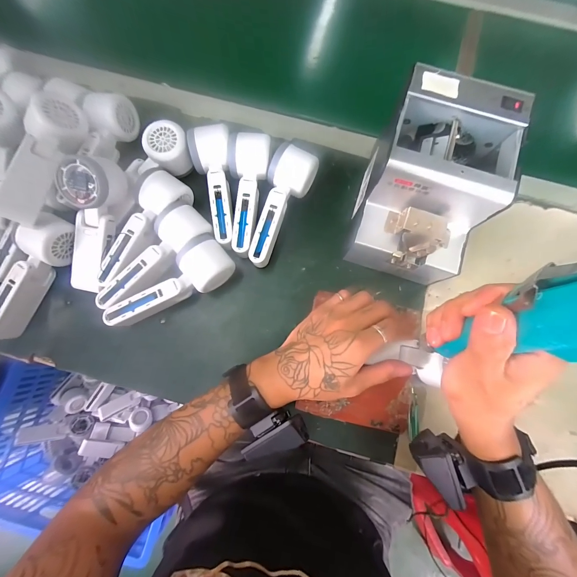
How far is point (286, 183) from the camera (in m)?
0.347
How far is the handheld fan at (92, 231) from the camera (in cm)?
35.1
